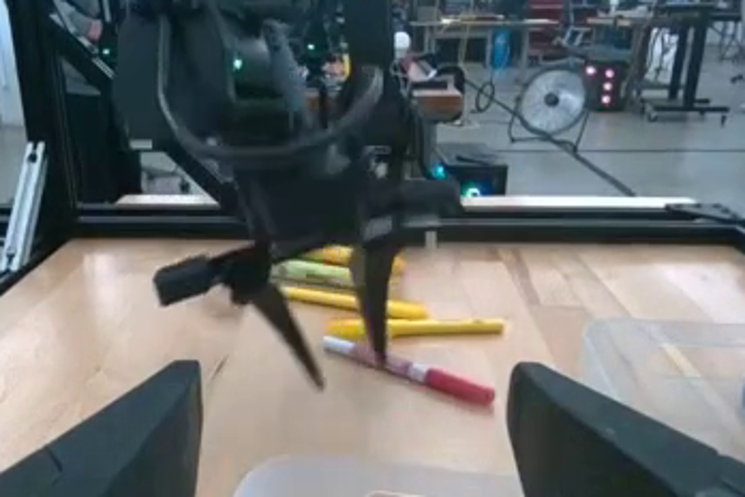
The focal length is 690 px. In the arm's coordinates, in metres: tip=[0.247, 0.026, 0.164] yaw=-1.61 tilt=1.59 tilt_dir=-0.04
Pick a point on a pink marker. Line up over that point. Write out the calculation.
Pink marker: at (418, 371)
Spot straight below the gripper: below the picture
Gap right in the picture ≈ 0.086 m
Gap up in the picture ≈ 0.336 m
Picture right, in the arm's axes = (cos(yaw), sin(yaw)) = (cos(-1.61), sin(-1.61)) = (-0.039, -0.999)
Picture up, in the arm's axes = (-sin(yaw), cos(yaw)) = (0.999, -0.039)
Move = gap right · picture right + gap up · picture up = 0.086 · (-0.039, -0.999) + 0.336 · (0.999, -0.039) = (0.332, -0.099) m
New position = tip + move = (0.247, 0.026) + (0.332, -0.099) = (0.579, -0.073) m
Length of the move = √(0.332² + (-0.099)²) = 0.346 m
Lined up to begin with (within 0.02 m)? 0.346 ≥ 0.02, so no
